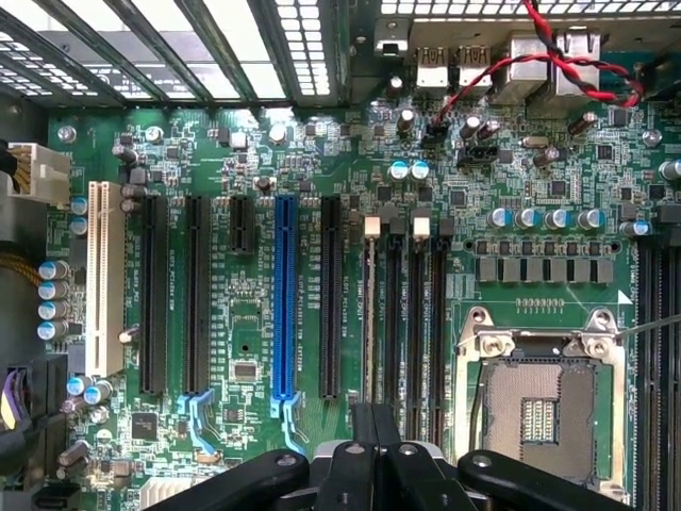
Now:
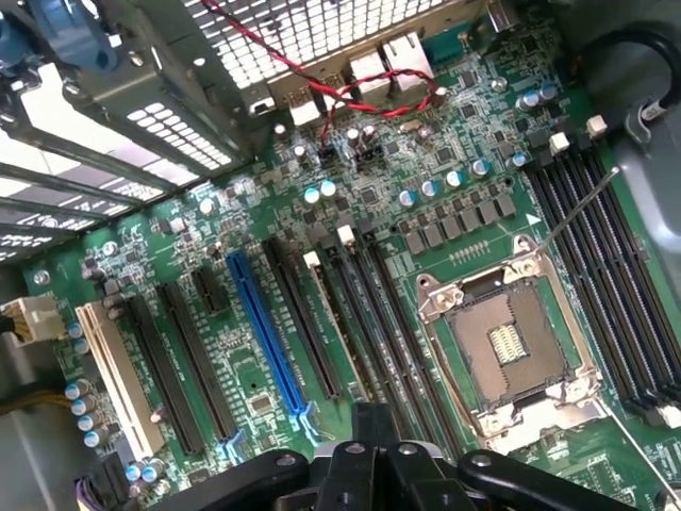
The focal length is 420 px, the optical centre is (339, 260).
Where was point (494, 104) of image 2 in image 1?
[635, 157]
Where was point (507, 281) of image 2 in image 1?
[567, 353]
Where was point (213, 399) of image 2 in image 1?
[196, 345]
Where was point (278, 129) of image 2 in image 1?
[394, 82]
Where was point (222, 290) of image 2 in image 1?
[256, 231]
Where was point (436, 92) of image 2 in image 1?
[584, 116]
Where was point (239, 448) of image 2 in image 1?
[202, 409]
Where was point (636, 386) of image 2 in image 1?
out of view
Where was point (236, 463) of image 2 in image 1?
[193, 425]
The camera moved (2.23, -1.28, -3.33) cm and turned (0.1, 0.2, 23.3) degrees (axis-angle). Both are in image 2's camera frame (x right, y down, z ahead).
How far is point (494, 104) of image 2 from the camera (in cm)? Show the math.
Same point in image 1: (635, 157)
Lens distortion: small
Corrected for the turn = (635, 157) rotated by (-0.1, -0.2, -23.3) degrees = (568, 50)
Shift in x = 568 - 494 = 74 px
Pixels from centre = 568 - 339 = 229 px
Depth = (focal length · move right - pixels from centre · move ahead) / shift = (420 · 2.23 - 229 · (-3.33)) / 74 = (936.6 - (-762.57)) / 74 = 1699.17 / 74 = 23.0 cm
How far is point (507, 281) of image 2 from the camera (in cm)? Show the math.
Same point in image 1: (567, 353)
Lens distortion: small
Corrected for the turn = (567, 353) rotated by (-0.1, -0.2, -23.3) degrees = (583, 256)
Shift in x = 583 - 507 = 76 px
Pixels from centre = 583 - 339 = 244 px
Depth = (focal length · move right - pixels from centre · move ahead) / shift = (420 · 2.23 - 244 · (-3.33)) / 76 = (936.6 - (-812.52)) / 76 = 1749.12 / 76 = 23.0 cm
